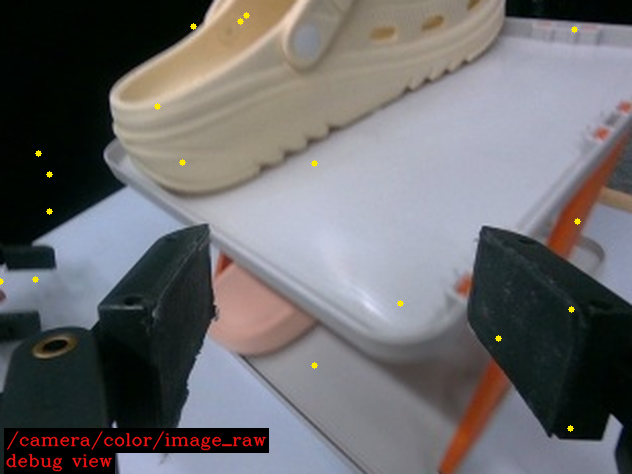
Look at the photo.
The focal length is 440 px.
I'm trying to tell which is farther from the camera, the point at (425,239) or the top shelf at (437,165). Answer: the top shelf at (437,165)
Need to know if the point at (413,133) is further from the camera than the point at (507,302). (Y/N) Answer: Y
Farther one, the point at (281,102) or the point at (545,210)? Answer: the point at (281,102)
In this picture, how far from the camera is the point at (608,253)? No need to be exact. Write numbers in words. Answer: thirty-six centimetres
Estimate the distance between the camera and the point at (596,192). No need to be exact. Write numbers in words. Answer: twenty-two centimetres
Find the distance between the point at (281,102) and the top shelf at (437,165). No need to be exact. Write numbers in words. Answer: eight centimetres
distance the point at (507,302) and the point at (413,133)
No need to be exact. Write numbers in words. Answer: sixteen centimetres
